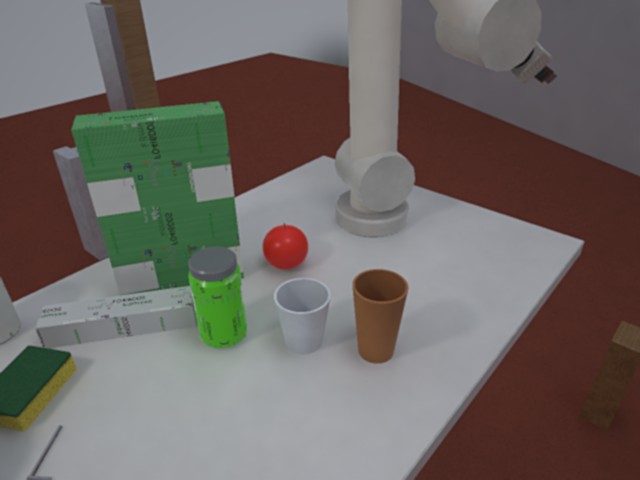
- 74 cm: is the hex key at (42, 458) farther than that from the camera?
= No
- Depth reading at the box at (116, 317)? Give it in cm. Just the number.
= 65.1
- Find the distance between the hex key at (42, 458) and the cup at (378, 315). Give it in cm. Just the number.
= 38.8
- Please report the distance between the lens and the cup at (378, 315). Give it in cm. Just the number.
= 57.2
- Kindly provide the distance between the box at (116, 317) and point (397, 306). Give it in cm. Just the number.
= 36.8
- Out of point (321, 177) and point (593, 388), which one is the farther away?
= point (593, 388)
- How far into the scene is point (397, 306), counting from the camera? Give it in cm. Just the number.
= 57.0
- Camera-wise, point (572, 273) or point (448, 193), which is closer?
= point (572, 273)
